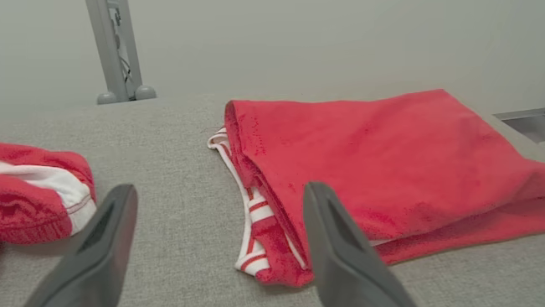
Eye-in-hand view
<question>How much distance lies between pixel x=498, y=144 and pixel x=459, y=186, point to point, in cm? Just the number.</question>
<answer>8.6</answer>
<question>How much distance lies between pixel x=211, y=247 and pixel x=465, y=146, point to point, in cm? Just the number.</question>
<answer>19.0</answer>
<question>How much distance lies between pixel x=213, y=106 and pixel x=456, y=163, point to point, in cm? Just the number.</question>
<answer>22.7</answer>
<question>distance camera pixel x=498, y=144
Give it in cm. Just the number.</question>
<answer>32.8</answer>
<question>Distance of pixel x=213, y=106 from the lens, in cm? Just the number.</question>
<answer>41.9</answer>
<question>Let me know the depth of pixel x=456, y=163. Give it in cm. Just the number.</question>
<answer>28.7</answer>
